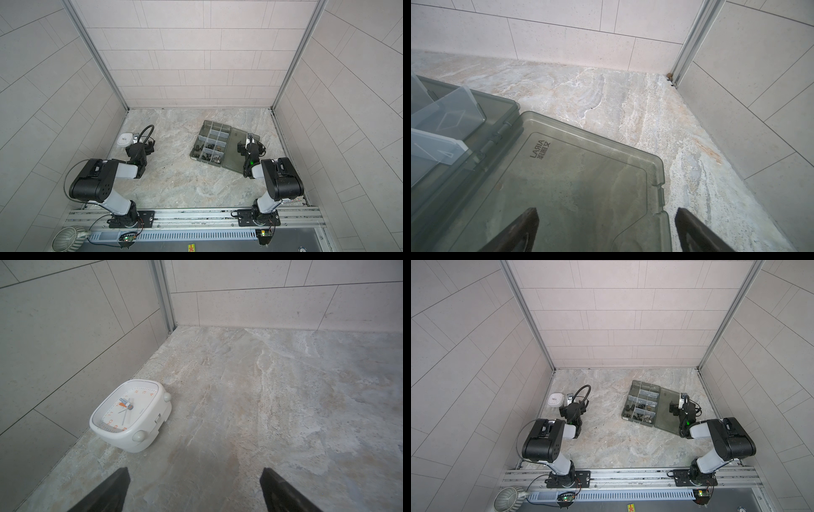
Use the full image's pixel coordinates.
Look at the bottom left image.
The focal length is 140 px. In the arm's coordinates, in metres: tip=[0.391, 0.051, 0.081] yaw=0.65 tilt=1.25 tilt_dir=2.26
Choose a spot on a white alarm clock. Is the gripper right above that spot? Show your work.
White alarm clock: pixel (128, 414)
Going straight down, the gripper lands at: (202, 499)
Gap right in the picture ~ -0.090 m
Gap up in the picture ~ 0.083 m
Picture right, in the arm's axes = (cos(yaw), sin(yaw)) = (cos(0.65), sin(0.65)) = (0.796, 0.605)
Picture up, in the arm's axes = (-sin(yaw), cos(yaw)) = (-0.605, 0.796)
Move = gap right * picture right + gap up * picture up = -0.090 * (0.796, 0.605) + 0.083 * (-0.605, 0.796) = (-0.122, 0.012) m
New position = tip + move = (0.391, 0.051) + (-0.122, 0.012) = (0.269, 0.063) m
Distance to move = sqrt((-0.122)**2 + 0.012**2) = 0.123 m
Lined up (within 0.02 m)? 0.123 >= 0.02, so no
